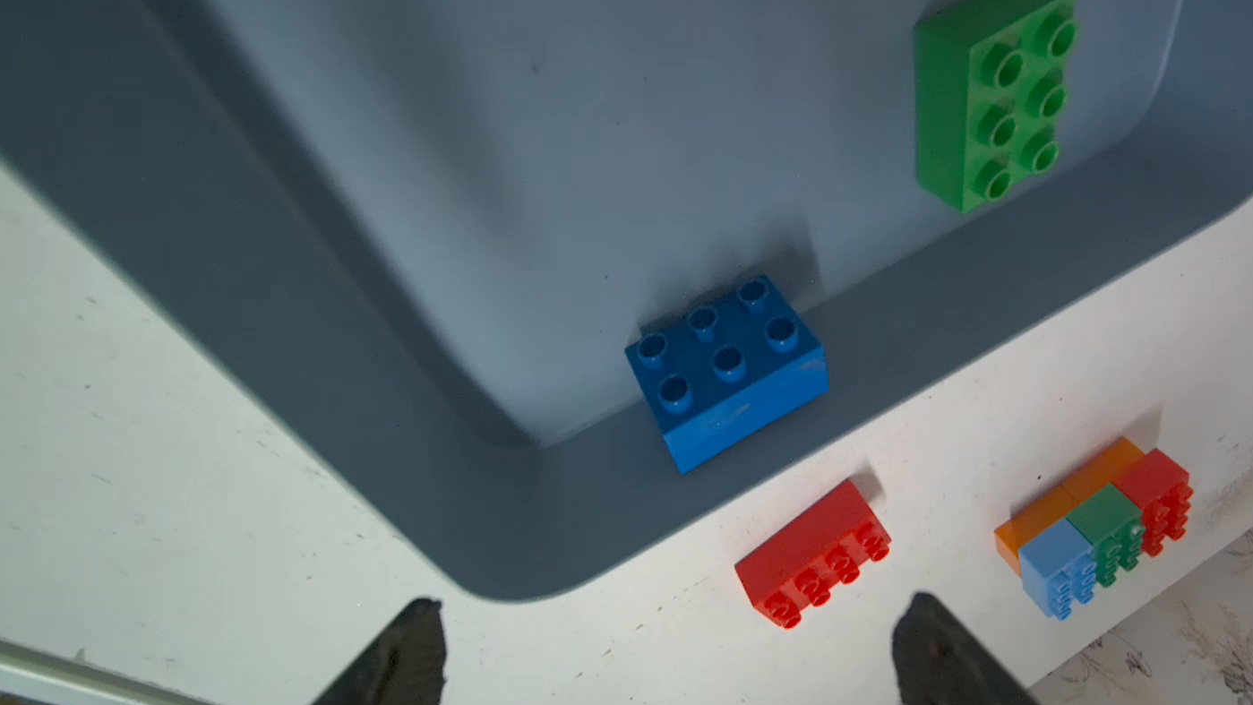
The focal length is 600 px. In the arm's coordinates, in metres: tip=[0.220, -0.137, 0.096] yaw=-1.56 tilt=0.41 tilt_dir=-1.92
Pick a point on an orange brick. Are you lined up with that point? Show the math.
Orange brick: at (1053, 506)
Going straight down, the gripper lands at: (554, 301)
Error right in the picture ≈ 0.269 m
Error up in the picture ≈ -0.208 m
Picture right, in the arm's axes = (cos(yaw), sin(yaw)) = (cos(-1.56), sin(-1.56)) = (0.011, -1.000)
Picture up, in the arm's axes = (-sin(yaw), cos(yaw)) = (1.000, 0.011)
Move = error right · picture right + error up · picture up = 0.269 · (0.011, -1.000) + (-0.208) · (1.000, 0.011) = (-0.205, -0.271) m
Goal = tip + move = (0.220, -0.137) + (-0.205, -0.271) = (0.015, -0.408) m
Length of the move = √((-0.205)² + (-0.271)²) = 0.340 m
Lined up (within 0.02 m)? 0.340 ≥ 0.02, so no
